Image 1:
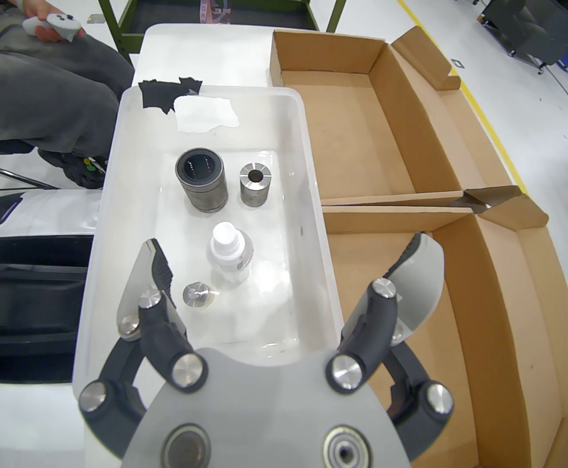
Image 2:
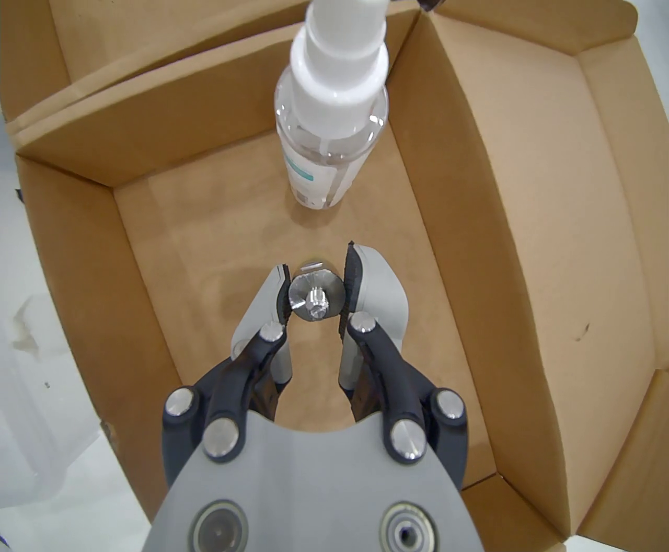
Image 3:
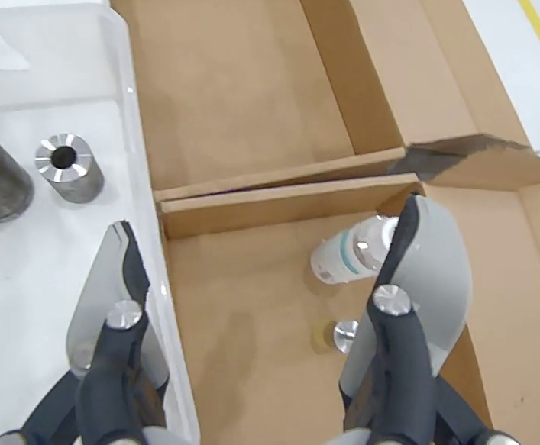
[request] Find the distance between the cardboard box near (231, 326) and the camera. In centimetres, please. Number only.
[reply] 30.1
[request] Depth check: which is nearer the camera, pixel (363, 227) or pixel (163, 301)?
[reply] pixel (163, 301)
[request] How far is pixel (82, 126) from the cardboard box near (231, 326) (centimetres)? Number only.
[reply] 21.8
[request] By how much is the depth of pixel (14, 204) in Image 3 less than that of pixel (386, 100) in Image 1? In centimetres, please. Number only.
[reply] 10.6
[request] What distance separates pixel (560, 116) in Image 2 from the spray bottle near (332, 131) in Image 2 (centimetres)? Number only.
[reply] 18.9
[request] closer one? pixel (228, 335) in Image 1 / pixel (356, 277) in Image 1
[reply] pixel (228, 335) in Image 1
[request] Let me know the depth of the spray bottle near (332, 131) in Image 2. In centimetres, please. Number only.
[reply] 7.7
